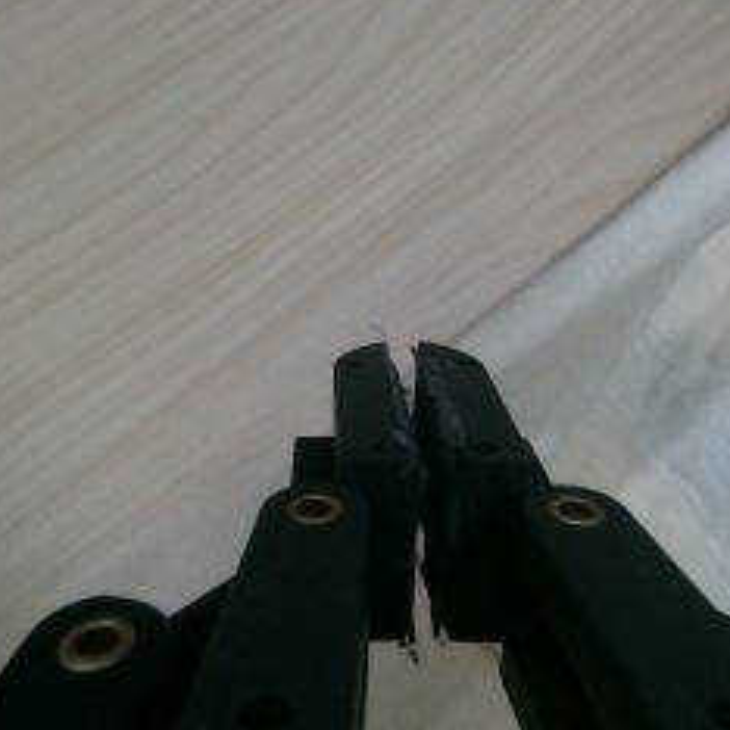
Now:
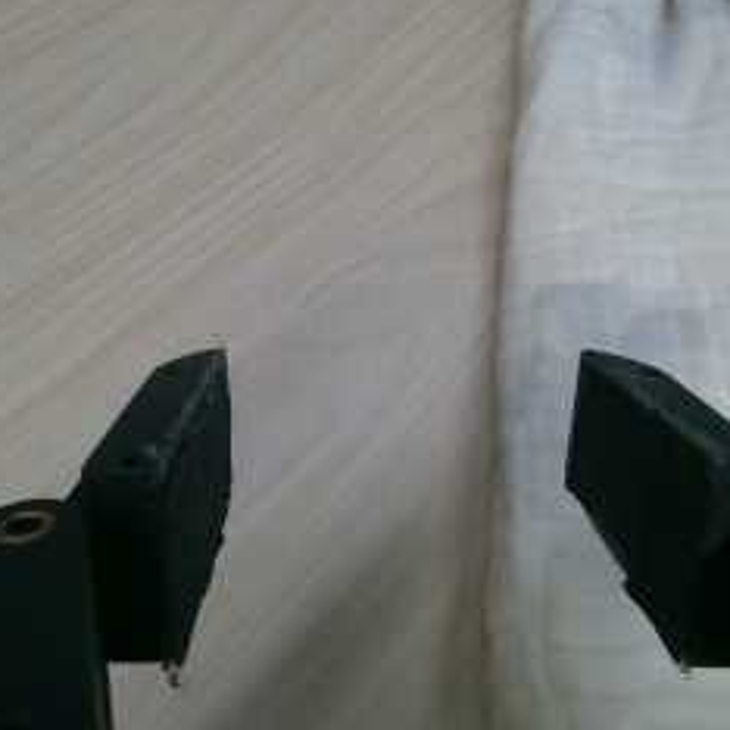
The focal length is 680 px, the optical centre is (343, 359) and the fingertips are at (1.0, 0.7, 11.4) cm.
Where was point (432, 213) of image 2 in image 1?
[572, 212]
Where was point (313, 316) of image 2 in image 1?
[456, 311]
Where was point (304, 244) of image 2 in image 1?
[446, 241]
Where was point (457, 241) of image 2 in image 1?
[592, 239]
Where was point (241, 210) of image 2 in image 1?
[387, 207]
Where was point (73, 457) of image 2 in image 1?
[234, 433]
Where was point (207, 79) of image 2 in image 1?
[354, 78]
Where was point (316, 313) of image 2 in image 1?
[458, 308]
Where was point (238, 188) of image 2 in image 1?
[384, 185]
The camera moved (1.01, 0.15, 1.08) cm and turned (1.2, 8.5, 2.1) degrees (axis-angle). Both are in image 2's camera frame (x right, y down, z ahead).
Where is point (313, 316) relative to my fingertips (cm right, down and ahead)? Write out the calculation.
Same point in image 1: (456, 311)
Lens distortion: small
With the camera's turn undone = (456, 311) rotated by (-1.2, -8.5, -2.1) degrees = (352, 324)
Shift in x = 352 − 313 = 39 px
Pixels from centre = 352 − 343 = 9 px
Depth = (focal length × move right − pixels from centre × move ahead) ÷ shift = (680 × 1.01 − 9 × 1.08) ÷ 39 = (686.8 − 9.72) ÷ 39 = 677.08 ÷ 39 = 17.4 cm
Right of the camera = (x − centre x) × depth ÷ focal length = (313 − 343) × 17.4 ÷ 680 = -0.8 cm
Down from the camera = (y − centre y) × depth ÷ focal length = (316 − 359) × 17.4 ÷ 680 = -1.1 cm
From the fingertips = (right, down, depth) − fingertips = (-0.8, -1.1, 17.4) − (1.0, 0.7, 11.4) = (-1.8, -1.8, 6.0) cm
Is that point where the fingertips would close? no
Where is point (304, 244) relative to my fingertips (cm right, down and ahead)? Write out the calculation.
Same point in image 1: (446, 241)
Lens distortion: small
With the camera's turn undone = (446, 241) rotated by (-1.2, -8.5, -2.1) degrees = (340, 255)
Shift in x = 340 − 304 = 36 px
Pixels from centre = 340 − 343 = -3 px
Depth = (focal length × move right − pixels from centre × move ahead) ÷ shift = (680 × 1.01 − (-3) × 1.08) ÷ 36 = (686.8 − (-3.24)) ÷ 36 = 690.04 ÷ 36 = 19.2 cm
Right of the camera = (x − centre x) × depth ÷ focal length = (304 − 343) × 19.2 ÷ 680 = -1.1 cm
Down from the camera = (y − centre y) × depth ÷ focal length = (244 − 359) × 19.2 ÷ 680 = -3.2 cm
From the fingertips = (right, down, depth) − fingertips = (-1.1, -3.2, 19.2) − (1.0, 0.7, 11.4) = (-2.1, -3.9, 7.8) cm
Is that point where the fingertips would close? no
